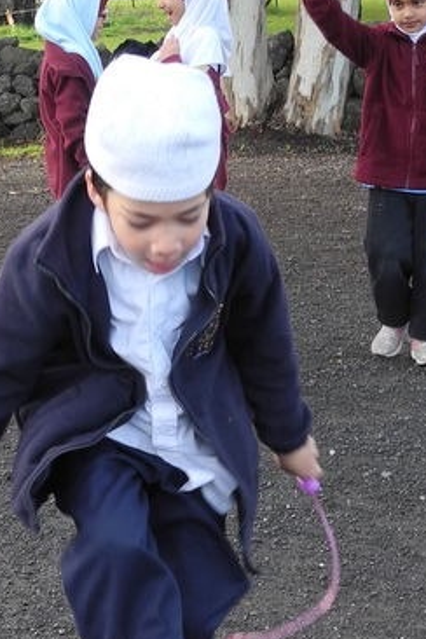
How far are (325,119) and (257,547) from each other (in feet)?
38.6

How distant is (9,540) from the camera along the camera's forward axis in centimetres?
514

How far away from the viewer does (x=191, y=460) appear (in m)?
2.94

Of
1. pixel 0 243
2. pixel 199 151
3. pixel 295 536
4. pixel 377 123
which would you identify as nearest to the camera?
pixel 199 151

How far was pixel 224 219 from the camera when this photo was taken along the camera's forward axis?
2.88 metres

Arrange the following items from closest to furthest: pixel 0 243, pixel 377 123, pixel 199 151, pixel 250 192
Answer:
pixel 199 151, pixel 377 123, pixel 0 243, pixel 250 192

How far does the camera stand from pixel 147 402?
2885 mm

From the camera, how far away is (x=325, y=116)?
1629 cm

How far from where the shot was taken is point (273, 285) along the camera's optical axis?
298cm

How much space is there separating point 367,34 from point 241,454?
4.45 metres

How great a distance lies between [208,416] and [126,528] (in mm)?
310

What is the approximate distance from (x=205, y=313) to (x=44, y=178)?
11.6m

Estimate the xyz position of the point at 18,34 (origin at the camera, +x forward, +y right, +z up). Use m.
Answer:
(23.79, -3.45, 5.06)

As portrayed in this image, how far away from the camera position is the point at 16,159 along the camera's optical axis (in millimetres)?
15941

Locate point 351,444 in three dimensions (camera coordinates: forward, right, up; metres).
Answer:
(6.11, 0.64, -0.57)

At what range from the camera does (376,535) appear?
5.11m

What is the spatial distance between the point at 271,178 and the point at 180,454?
35.8 ft

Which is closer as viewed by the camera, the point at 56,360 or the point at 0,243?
the point at 56,360

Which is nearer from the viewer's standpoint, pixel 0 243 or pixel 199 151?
pixel 199 151

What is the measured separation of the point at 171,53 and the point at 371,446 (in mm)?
2481

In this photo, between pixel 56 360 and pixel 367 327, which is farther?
pixel 367 327

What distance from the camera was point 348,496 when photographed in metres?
5.51

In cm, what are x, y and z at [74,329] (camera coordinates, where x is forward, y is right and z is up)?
(281, -29, -2)
